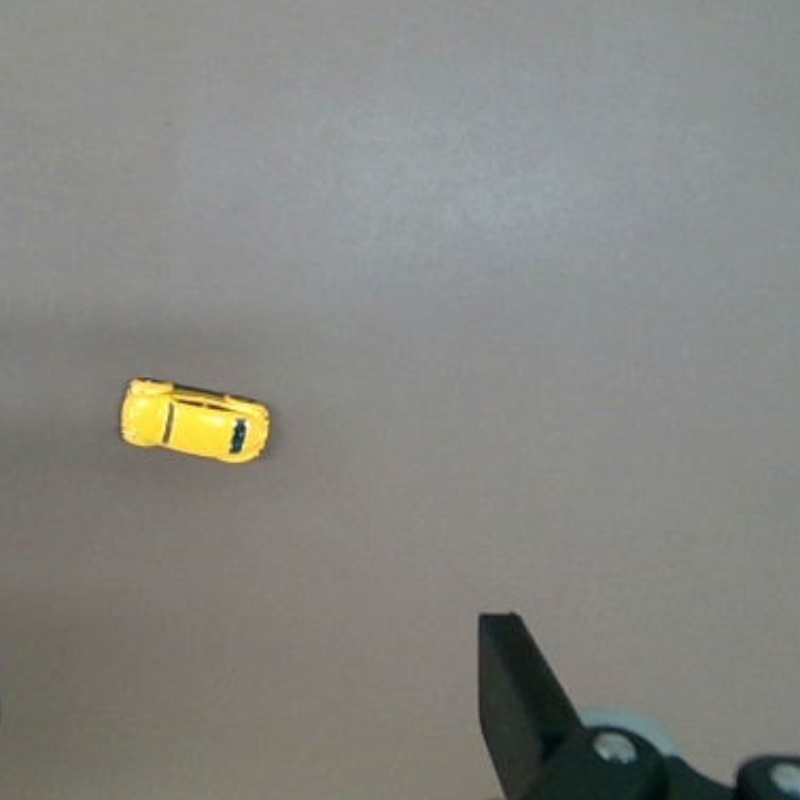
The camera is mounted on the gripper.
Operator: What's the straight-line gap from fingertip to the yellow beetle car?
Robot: roughly 16.4 inches
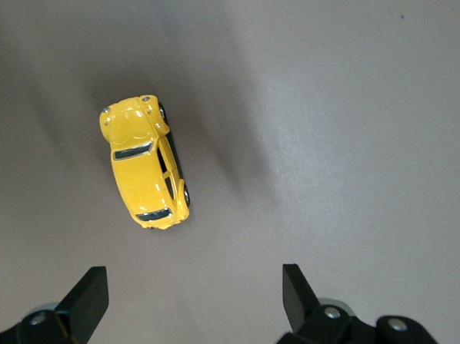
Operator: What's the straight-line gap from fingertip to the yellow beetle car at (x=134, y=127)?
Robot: roughly 4.1 inches
